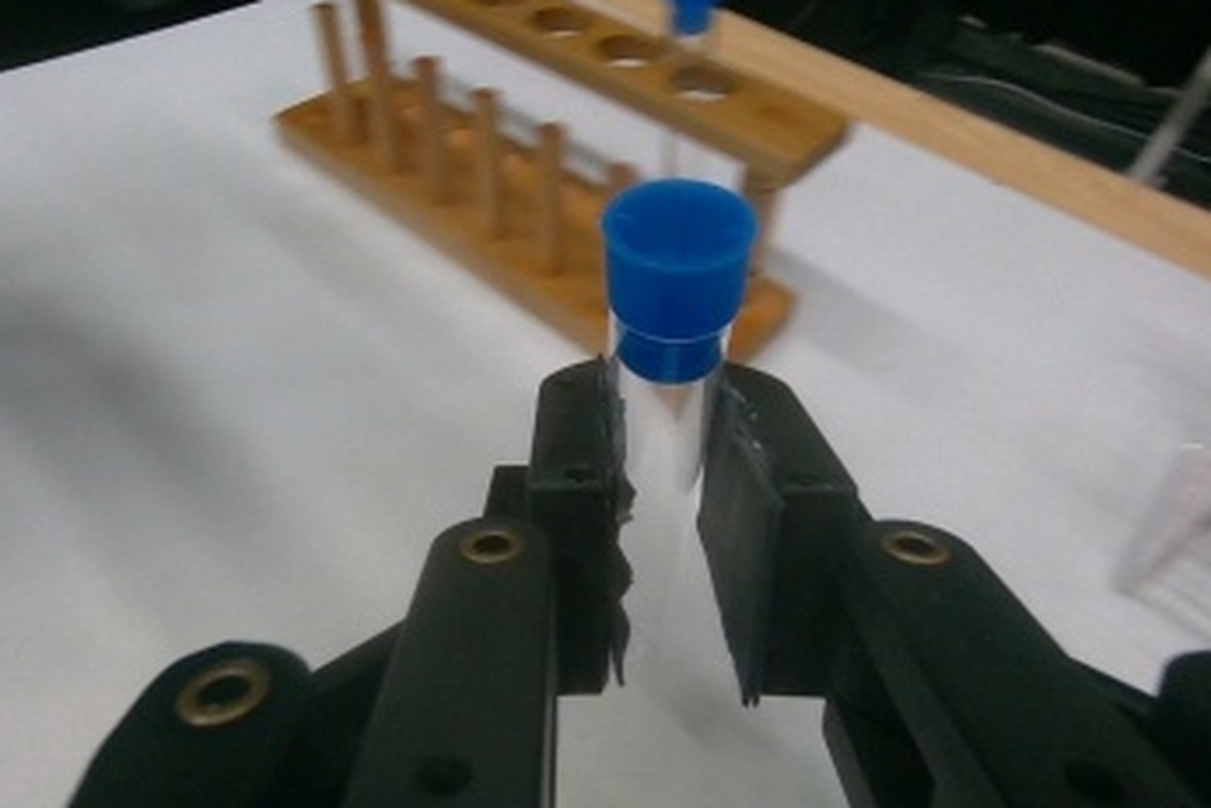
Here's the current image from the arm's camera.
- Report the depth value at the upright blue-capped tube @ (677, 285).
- 6.2 cm
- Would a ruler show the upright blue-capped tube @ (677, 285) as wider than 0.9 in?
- nope
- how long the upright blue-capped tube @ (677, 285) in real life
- 1.9 cm
